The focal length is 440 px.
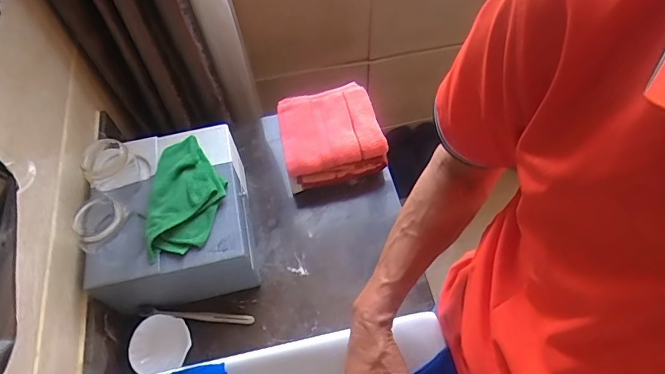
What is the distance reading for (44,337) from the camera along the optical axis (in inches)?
21.11

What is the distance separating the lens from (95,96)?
81.3cm

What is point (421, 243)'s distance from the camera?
500mm

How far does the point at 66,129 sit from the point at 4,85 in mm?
184

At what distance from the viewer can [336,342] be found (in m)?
0.57

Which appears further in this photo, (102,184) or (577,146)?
(102,184)

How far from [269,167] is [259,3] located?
350 mm

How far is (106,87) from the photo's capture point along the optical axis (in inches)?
32.90

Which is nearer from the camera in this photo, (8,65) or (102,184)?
(8,65)

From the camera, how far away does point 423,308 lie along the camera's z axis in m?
0.73

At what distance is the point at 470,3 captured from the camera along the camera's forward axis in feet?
3.71

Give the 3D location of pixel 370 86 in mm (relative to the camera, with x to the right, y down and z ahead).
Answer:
(102, -272, 1205)

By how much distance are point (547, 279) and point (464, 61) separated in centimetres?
17.2

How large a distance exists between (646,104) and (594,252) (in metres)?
0.09

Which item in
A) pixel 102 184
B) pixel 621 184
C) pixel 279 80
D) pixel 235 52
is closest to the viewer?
pixel 621 184

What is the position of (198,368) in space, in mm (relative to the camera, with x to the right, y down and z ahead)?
(-167, 225, 553)

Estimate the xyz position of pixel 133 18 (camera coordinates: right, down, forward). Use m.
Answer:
(-0.345, -0.293, 0.771)

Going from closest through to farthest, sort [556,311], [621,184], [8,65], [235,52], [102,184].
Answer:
[621,184] < [556,311] < [8,65] < [102,184] < [235,52]

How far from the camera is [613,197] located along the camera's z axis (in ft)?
0.78

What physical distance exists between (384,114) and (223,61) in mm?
510

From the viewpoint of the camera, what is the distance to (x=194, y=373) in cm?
55.0

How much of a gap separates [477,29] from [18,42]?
0.63 m

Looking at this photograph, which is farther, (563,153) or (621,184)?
(563,153)
